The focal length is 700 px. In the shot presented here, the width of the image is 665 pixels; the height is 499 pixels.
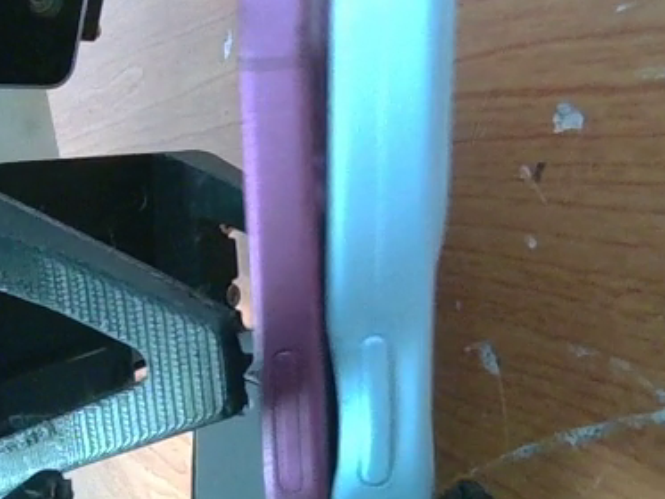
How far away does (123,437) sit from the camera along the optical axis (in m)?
0.110

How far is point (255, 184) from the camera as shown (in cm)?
7.6

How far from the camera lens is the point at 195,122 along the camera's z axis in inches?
10.57

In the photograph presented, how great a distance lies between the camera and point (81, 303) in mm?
109

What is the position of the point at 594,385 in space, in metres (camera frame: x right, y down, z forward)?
(0.042, 0.022, 0.117)

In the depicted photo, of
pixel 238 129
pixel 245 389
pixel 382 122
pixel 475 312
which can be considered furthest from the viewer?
pixel 238 129

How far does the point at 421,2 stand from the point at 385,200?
21 millimetres

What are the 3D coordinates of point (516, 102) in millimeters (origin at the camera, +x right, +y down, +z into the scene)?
(33, -27, 131)

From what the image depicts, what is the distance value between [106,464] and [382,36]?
14.95 inches

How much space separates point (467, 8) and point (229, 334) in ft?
0.273

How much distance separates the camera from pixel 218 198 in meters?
0.172

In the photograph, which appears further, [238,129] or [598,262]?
[238,129]

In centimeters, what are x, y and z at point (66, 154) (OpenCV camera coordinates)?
(-19.4, -7.0, 49.2)

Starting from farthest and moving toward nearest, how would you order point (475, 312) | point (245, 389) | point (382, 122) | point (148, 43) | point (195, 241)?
1. point (148, 43)
2. point (195, 241)
3. point (475, 312)
4. point (245, 389)
5. point (382, 122)

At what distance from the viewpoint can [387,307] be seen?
7.8cm

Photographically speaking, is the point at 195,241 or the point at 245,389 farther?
the point at 195,241

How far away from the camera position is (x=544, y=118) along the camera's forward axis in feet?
0.413

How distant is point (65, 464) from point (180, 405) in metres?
0.028

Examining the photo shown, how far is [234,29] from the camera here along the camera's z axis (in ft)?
0.782

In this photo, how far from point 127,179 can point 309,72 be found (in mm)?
115

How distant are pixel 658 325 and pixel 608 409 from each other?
1.6 centimetres

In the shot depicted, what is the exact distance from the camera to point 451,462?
0.477 feet

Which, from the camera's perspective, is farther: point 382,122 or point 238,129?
point 238,129
